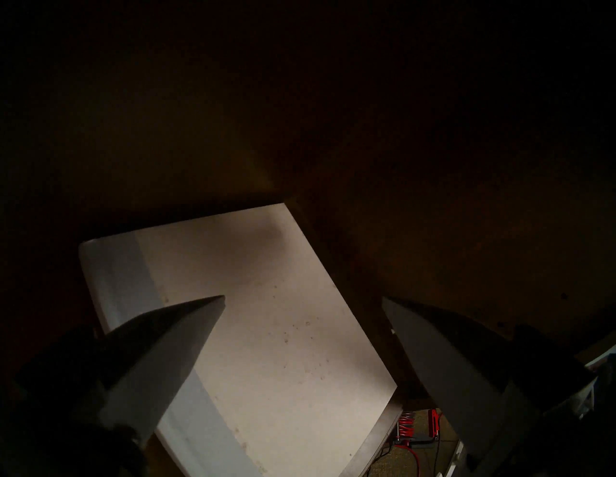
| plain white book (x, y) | (267, 333) |
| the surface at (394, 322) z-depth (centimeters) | 10.1 |
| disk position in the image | not in the image |
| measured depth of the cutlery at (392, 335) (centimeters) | not found |
